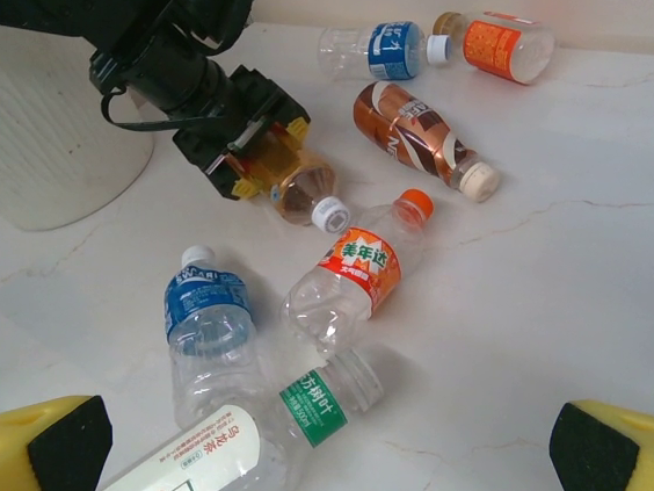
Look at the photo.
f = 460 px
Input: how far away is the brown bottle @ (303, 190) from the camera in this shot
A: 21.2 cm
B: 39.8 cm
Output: B
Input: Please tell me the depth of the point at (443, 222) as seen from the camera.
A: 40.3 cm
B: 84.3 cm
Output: A
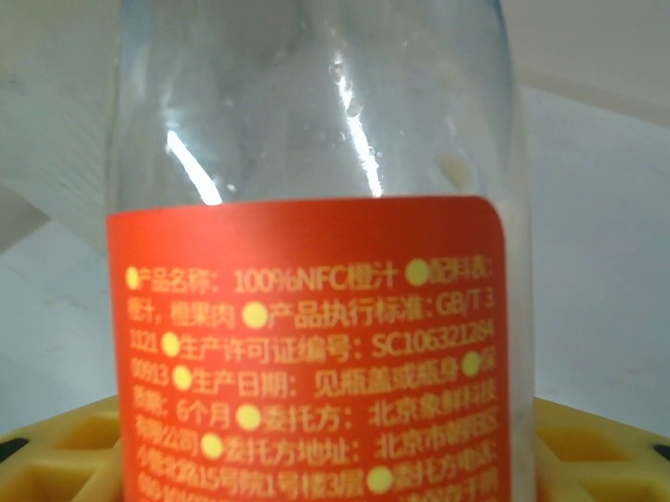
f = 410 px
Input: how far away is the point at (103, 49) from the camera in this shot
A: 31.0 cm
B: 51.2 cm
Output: A
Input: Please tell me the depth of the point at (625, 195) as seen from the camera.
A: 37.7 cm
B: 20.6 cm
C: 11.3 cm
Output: A
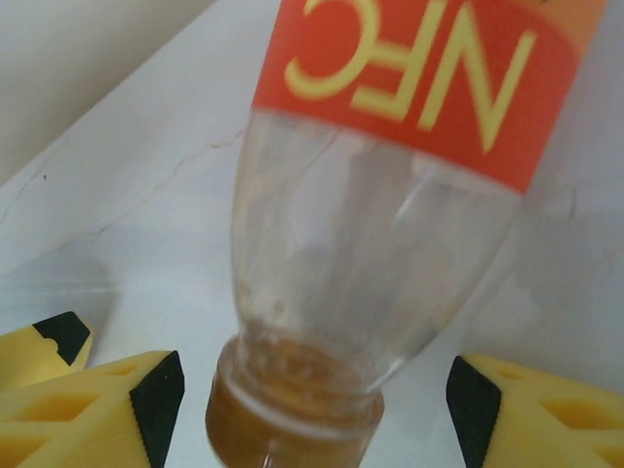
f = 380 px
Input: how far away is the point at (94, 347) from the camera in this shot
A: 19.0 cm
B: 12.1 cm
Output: A
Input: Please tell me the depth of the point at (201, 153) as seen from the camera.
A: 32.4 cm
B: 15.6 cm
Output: B
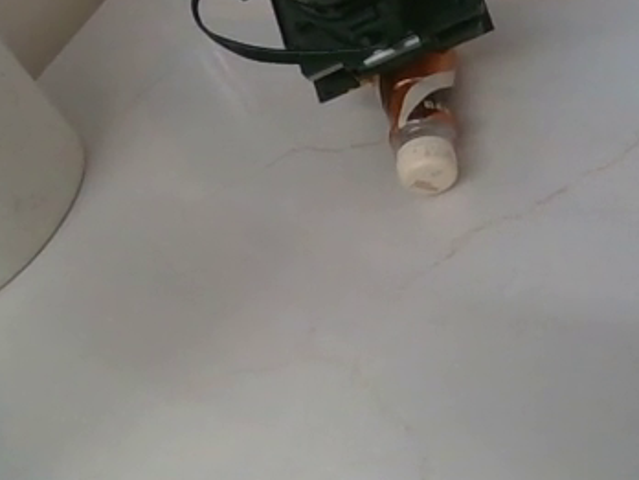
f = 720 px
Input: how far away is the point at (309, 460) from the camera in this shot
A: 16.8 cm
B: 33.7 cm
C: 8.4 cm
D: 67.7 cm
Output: B
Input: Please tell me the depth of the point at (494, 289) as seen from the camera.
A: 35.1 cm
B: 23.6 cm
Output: A
